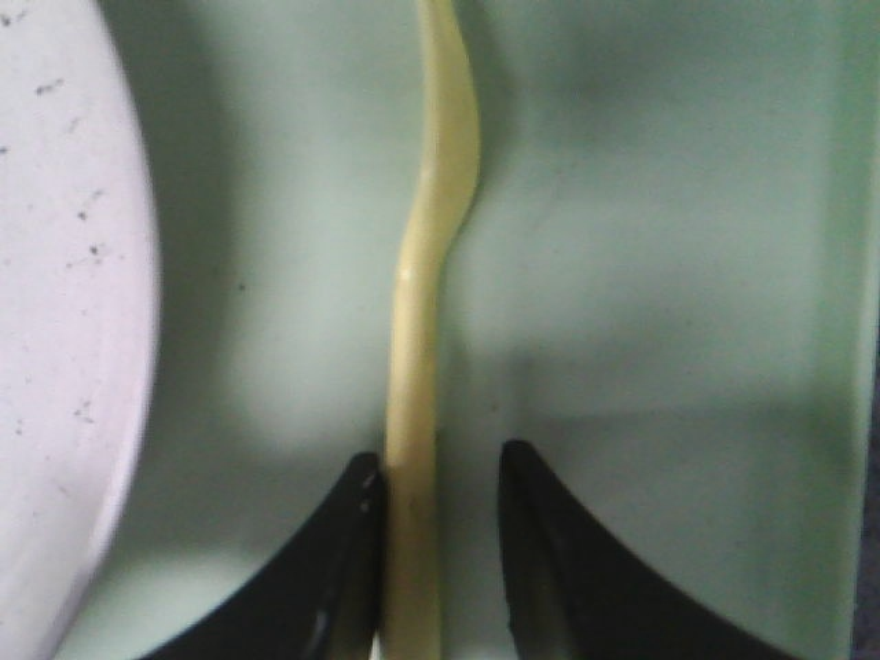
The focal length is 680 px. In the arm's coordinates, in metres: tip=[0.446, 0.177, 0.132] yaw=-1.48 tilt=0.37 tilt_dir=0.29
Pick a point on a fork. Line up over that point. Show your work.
Fork: at (417, 344)
Where the gripper would land: (454, 496)
Gap right in the image ≈ -0.006 m
Gap up in the image ≈ 0.028 m
Image right, in the arm's axes = (cos(yaw), sin(yaw)) = (cos(-1.48), sin(-1.48)) = (0.091, -0.996)
Image up, in the arm's axes = (-sin(yaw), cos(yaw)) = (0.996, 0.091)
Move = gap right * image right + gap up * image up = -0.006 * (0.091, -0.996) + 0.028 * (0.996, 0.091) = (0.027, 0.009) m
New position = tip + move = (0.446, 0.177) + (0.027, 0.009) = (0.473, 0.186) m
Length of the move = sqrt(0.027^2 + 0.009^2) = 0.028 m
Lined up before the move (within 0.02 m)? 0.028 >= 0.02, so no
